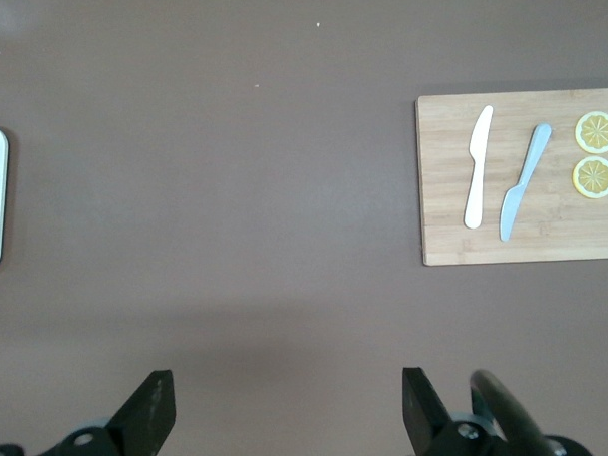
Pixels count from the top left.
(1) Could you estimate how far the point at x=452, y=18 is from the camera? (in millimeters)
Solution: Roughly 557 millimeters from the viewpoint.
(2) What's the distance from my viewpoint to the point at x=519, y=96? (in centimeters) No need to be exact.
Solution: 54 centimeters or so.
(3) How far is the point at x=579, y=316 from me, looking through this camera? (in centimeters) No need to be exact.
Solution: About 53 centimeters.
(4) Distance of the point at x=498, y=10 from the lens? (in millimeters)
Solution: Estimated at 555 millimeters.
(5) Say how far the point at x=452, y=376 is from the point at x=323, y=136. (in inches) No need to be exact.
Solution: Somewhere around 15 inches.
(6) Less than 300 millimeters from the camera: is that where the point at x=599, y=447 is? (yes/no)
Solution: no
